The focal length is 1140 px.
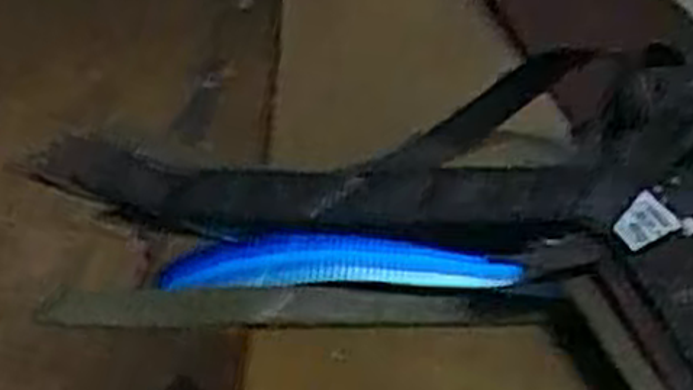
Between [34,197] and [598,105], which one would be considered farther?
[34,197]

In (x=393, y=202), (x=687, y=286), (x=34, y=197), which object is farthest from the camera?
(x=34, y=197)

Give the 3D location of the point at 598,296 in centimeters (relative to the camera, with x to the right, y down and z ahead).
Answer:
(9.0, 3.6, 40.9)

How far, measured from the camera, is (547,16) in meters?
0.722

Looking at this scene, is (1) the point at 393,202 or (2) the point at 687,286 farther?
(1) the point at 393,202

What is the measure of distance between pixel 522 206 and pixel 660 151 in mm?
56

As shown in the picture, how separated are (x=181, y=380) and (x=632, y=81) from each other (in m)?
0.850

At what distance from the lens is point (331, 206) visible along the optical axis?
1.472 ft

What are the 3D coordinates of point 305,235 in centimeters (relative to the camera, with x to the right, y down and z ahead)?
(-1.6, 1.6, 44.3)

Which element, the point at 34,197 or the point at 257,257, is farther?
the point at 34,197

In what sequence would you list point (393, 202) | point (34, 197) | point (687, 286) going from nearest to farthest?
point (687, 286) < point (393, 202) < point (34, 197)

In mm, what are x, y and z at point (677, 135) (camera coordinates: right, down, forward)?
(124, -22, 430)

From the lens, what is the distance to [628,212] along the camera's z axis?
406 mm

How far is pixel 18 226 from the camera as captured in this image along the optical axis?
1.627 meters

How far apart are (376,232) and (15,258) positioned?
1.178 metres

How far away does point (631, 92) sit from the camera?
470 mm

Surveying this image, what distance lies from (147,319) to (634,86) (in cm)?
21.7

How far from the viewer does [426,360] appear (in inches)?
16.05

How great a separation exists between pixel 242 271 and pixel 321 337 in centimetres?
4.0

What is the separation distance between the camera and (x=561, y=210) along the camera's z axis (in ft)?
1.374

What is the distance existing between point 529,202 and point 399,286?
5.8 cm

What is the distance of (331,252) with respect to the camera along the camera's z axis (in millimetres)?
435

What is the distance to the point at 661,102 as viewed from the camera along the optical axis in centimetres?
44.6
